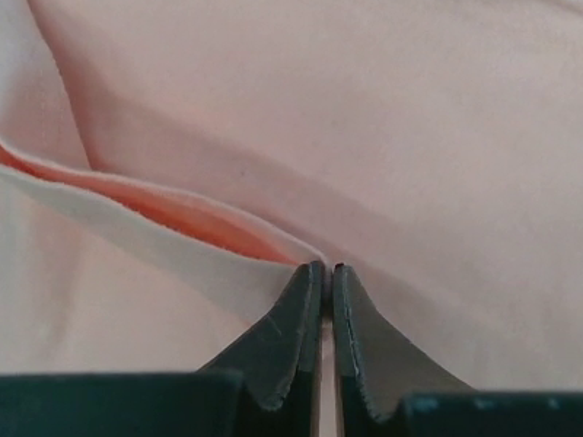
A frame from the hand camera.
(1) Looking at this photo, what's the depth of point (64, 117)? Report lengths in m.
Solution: approximately 0.179 meters
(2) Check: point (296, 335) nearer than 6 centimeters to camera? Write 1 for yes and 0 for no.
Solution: 0
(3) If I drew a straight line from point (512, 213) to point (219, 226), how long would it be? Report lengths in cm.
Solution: approximately 8.8 centimeters
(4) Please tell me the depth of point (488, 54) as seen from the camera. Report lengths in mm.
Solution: approximately 167 millimeters
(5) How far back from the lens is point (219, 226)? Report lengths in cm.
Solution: approximately 16.4 centimeters
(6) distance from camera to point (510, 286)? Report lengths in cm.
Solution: approximately 17.4 centimeters
